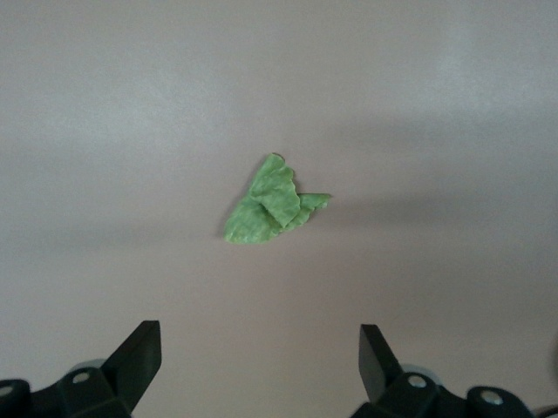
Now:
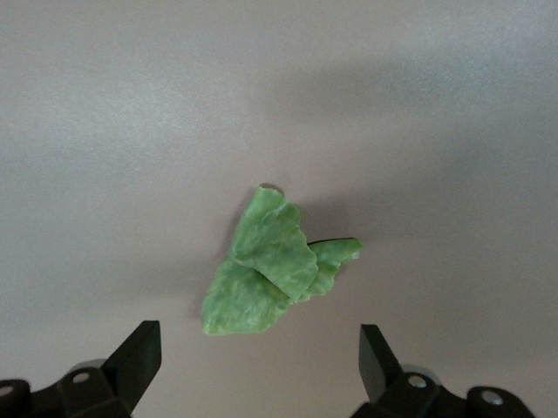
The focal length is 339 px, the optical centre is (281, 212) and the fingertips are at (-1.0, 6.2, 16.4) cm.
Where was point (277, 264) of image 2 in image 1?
[275, 202]
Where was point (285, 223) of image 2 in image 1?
[283, 177]
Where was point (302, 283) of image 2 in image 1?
[289, 216]
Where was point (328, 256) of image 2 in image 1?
[307, 202]
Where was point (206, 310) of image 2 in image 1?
[227, 227]
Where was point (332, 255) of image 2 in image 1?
[310, 202]
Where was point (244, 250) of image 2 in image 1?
[256, 191]
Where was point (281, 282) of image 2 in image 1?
[276, 213]
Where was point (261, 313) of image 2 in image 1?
[261, 232]
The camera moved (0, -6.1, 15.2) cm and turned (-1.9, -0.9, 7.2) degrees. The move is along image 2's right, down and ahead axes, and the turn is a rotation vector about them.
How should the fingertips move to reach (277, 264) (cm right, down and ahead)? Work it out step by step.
Same point in image 1: (275, 202)
Lens distortion: small
With the camera's turn undone = (275, 202) rotated by (1.9, 0.9, -7.2) degrees = (278, 191)
Shift in y = 191 − 264 = -73 px
Pixels from centre = 191 − 212 = -21 px
Depth = (focal length × move down − pixels from centre × move ahead) / shift = (339 × (-6.1) − (-21) × 15.2) / (-73) = (-2067.9 − (-319.2)) / (-73) = -1748.7 / (-73) = 24.0 cm
Right of the camera = (x − centre x) × depth / focal length = (277 − 281) × 24.0 / 339 = -0.3 cm
Down from the camera = (y − centre y) × depth / focal length = (264 − 212) × 24.0 / 339 = 3.7 cm
From the fingertips = (right, down, depth) − fingertips = (-0.3, 3.7, 24.0) − (-1.0, 6.2, 16.4) = (0.7, -2.5, 7.6) cm
Would the fingertips close on that exact spot? no
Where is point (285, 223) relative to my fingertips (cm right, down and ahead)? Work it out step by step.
Same point in image 1: (283, 177)
Lens distortion: small
With the camera's turn undone = (283, 177) rotated by (1.9, 0.9, -7.2) degrees = (283, 165)
Shift in y = 165 − 223 = -58 px
Pixels from centre = 165 − 212 = -47 px
Depth = (focal length × move down − pixels from centre × move ahead) / shift = (339 × (-6.1) − (-47) × 15.2) / (-58) = (-2067.9 − (-714.4)) / (-58) = -1353.5 / (-58) = 23.3 cm
Right of the camera = (x − centre x) × depth / focal length = (285 − 281) × 23.3 / 339 = 0.3 cm
Down from the camera = (y − centre y) × depth / focal length = (223 − 212) × 23.3 / 339 = 0.8 cm
From the fingertips = (right, down, depth) − fingertips = (0.3, 0.8, 23.3) − (-1.0, 6.2, 16.4) = (1.3, -5.4, 6.9) cm
Would the fingertips close on that exact spot? no
